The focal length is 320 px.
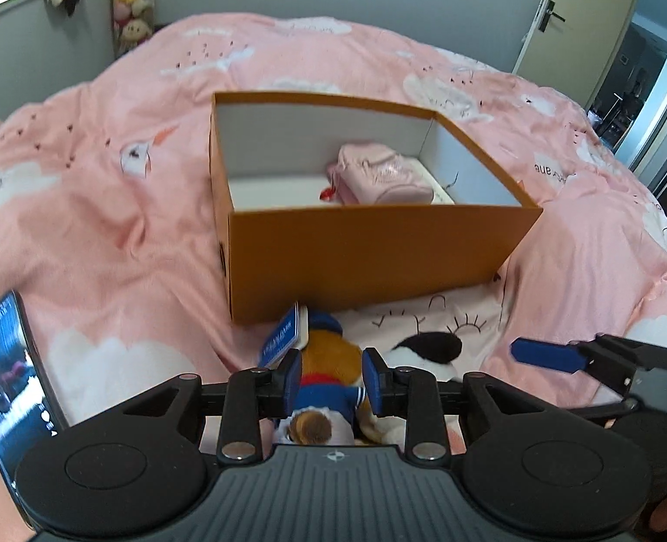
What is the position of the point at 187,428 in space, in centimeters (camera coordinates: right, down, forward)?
(-3.8, 4.1, 7.1)

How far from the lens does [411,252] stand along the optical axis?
25.0 centimetres

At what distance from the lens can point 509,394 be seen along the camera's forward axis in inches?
3.12

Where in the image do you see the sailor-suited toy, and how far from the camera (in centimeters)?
(323, 371), 20.8 centimeters

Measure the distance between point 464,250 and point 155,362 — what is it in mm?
261

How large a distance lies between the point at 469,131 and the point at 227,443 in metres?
0.599

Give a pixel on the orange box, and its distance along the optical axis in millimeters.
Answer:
[369, 254], 234 millimeters

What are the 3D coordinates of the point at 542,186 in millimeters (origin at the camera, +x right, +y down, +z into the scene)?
(382, -158, 493)

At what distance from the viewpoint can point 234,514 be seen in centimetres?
4.2

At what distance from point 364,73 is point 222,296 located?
462 mm

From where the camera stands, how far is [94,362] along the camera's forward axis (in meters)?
0.148

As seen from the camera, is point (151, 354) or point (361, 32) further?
point (361, 32)

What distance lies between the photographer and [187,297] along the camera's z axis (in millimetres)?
257

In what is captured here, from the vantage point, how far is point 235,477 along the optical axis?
2.00 inches

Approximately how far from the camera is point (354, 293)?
0.888 ft

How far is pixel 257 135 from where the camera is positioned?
13.66 inches

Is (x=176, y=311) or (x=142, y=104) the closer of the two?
(x=176, y=311)

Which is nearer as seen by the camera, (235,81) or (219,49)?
(235,81)

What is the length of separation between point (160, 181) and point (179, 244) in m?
0.093
